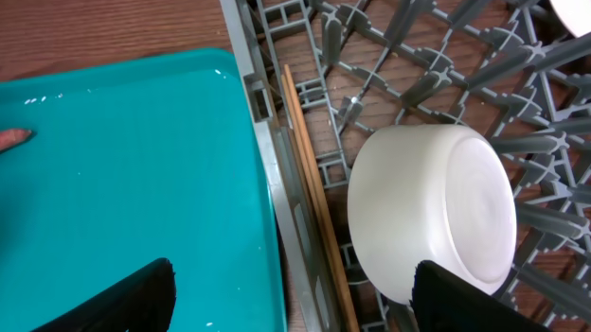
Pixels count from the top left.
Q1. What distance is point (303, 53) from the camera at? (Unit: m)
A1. About 0.272 metres

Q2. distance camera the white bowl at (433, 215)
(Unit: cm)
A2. About 14.6 centimetres

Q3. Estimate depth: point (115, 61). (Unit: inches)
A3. About 11.8 inches

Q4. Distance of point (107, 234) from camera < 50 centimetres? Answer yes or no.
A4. Yes

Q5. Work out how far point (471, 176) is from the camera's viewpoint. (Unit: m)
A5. About 0.161 metres

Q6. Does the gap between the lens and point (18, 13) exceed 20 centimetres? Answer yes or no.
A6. Yes

